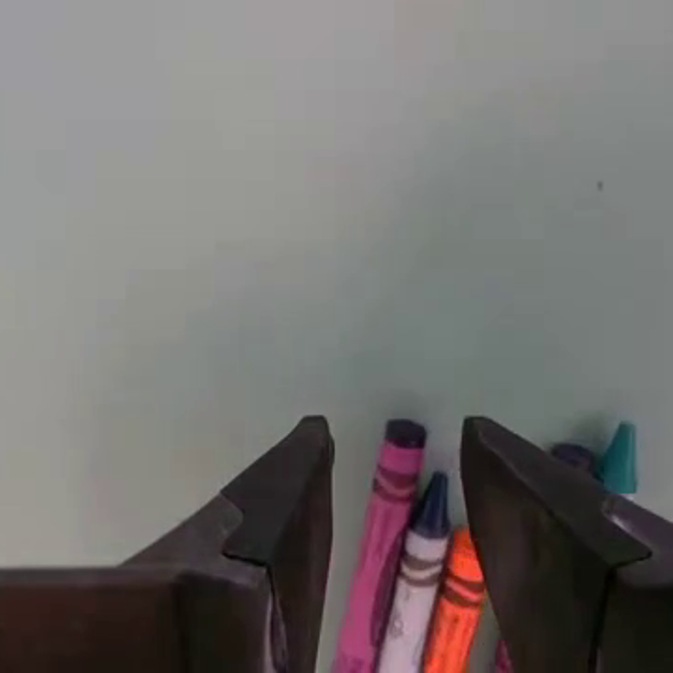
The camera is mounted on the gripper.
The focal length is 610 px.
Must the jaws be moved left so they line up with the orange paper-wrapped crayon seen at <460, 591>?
no
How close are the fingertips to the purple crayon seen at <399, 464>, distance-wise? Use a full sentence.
From the fingertips, the distance to the purple crayon seen at <399, 464> comes to 0.3 cm.
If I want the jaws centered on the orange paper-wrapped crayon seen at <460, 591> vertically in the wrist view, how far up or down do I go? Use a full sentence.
In the wrist camera image, the vertical offset of the orange paper-wrapped crayon seen at <460, 591> from the gripper's pointing line is 2.5 cm down.
